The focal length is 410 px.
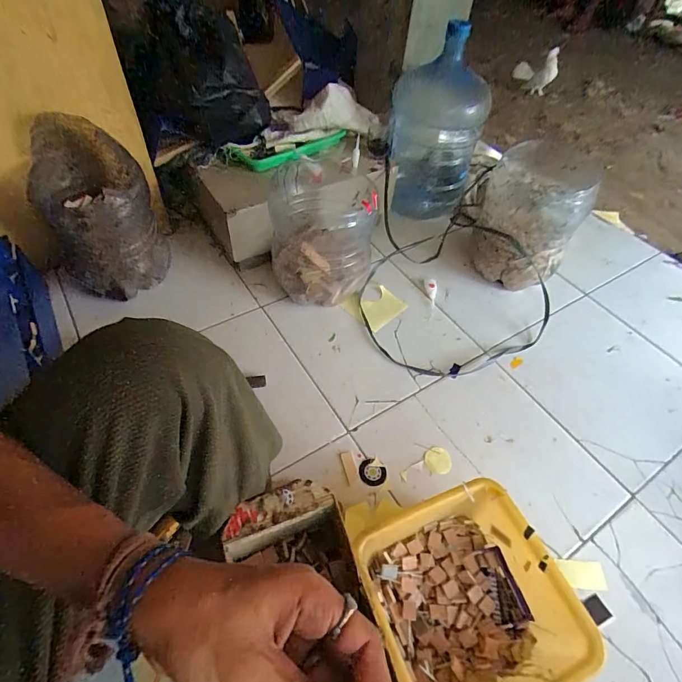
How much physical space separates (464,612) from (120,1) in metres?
1.219

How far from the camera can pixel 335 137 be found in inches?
41.15

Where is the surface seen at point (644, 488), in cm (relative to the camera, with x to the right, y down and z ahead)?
(58.3, 28.3, 78.3)

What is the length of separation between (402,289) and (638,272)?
2.298 feet

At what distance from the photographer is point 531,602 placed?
2.031 feet

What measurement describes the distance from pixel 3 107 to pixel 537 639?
1297 millimetres

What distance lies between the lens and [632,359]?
3.177 ft

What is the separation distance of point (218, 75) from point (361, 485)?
834mm

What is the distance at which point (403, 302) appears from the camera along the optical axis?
3.443 feet

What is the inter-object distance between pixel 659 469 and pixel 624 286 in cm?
54.2

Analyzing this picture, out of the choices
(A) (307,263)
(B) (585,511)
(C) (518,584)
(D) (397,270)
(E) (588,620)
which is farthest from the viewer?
(D) (397,270)

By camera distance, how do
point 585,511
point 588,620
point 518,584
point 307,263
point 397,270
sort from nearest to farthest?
1. point 588,620
2. point 518,584
3. point 585,511
4. point 307,263
5. point 397,270

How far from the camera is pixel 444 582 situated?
63.6 centimetres

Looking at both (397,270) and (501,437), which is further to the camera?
(397,270)

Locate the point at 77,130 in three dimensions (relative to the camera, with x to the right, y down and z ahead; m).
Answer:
(-0.502, -0.402, 0.777)

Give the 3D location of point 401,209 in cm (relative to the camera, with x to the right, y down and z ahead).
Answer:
(18.7, -40.5, 125.3)

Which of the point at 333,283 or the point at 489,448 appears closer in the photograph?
the point at 489,448

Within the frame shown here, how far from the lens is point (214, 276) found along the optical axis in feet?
3.631

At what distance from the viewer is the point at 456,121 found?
1087mm

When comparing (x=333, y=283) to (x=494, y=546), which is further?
(x=333, y=283)

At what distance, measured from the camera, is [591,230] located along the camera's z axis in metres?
1.291

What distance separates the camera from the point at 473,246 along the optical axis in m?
1.083

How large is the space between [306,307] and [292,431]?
0.329 metres
